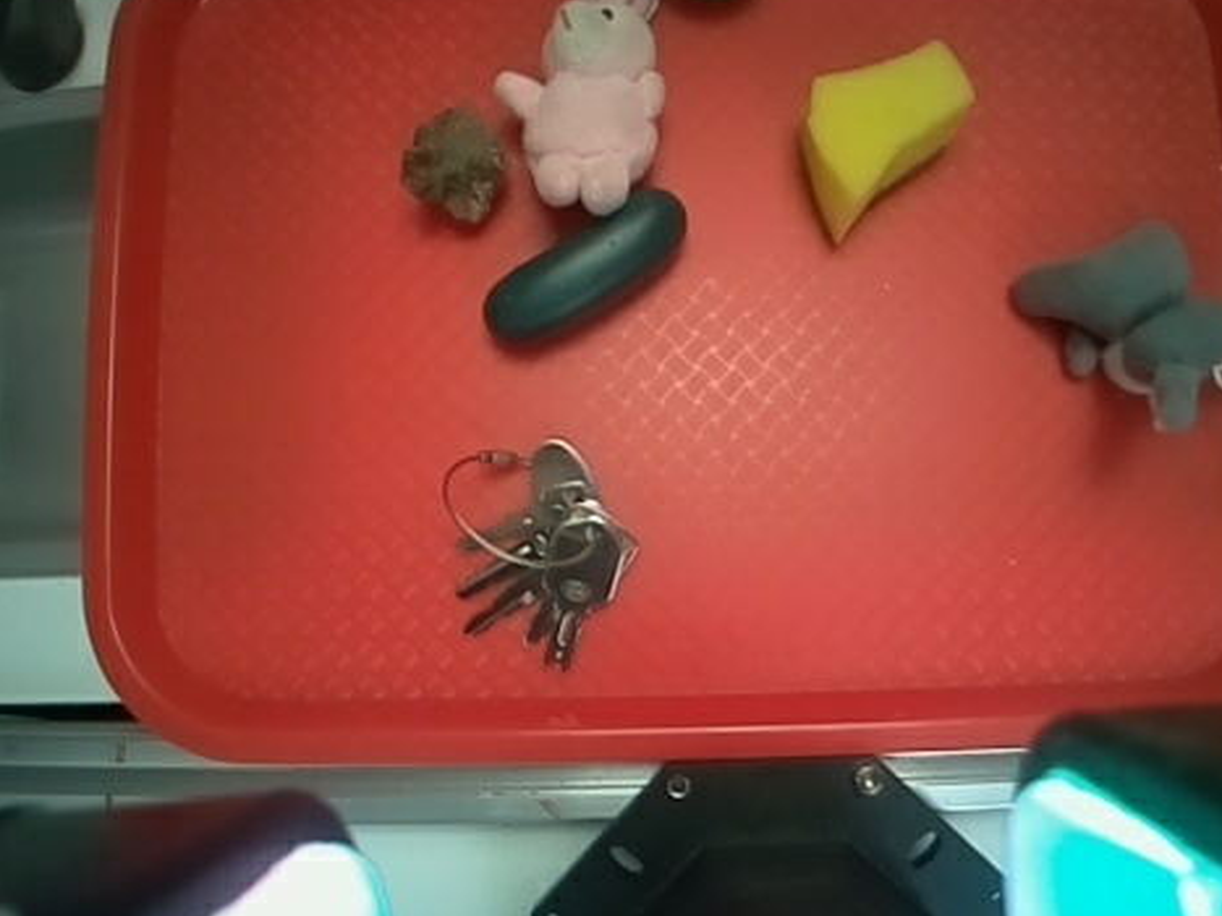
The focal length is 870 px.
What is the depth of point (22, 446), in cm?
28.7
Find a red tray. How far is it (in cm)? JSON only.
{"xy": [171, 556], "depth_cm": 28.4}
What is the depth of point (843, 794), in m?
0.267
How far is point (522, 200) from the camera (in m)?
0.293
